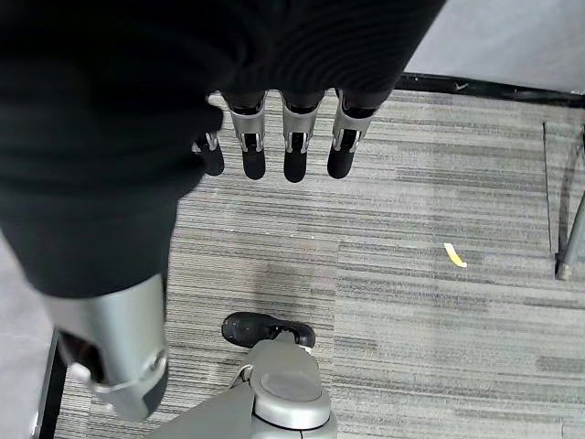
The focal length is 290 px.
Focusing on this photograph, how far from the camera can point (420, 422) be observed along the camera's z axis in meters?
0.58

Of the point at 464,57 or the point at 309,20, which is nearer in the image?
the point at 309,20

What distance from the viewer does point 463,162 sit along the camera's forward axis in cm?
69.2

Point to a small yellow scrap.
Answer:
(454, 255)

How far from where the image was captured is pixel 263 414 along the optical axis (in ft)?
0.78

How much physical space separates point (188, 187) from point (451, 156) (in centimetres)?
78.0

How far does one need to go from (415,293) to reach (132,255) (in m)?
0.67

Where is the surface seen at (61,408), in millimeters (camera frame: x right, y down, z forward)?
(-450, 364, 596)

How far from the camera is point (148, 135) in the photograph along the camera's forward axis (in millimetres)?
57

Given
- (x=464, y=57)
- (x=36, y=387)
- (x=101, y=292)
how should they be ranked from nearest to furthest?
1. (x=101, y=292)
2. (x=36, y=387)
3. (x=464, y=57)

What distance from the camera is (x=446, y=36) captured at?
0.58 m

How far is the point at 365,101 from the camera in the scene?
11.2 cm

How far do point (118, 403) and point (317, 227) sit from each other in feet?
1.99

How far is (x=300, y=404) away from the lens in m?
0.24

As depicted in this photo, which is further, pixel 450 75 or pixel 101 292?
pixel 450 75

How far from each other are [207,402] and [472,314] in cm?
61.3

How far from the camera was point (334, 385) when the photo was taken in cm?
60.3

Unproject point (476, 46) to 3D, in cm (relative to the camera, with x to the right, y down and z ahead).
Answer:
(40.8, -38.5, 58.9)
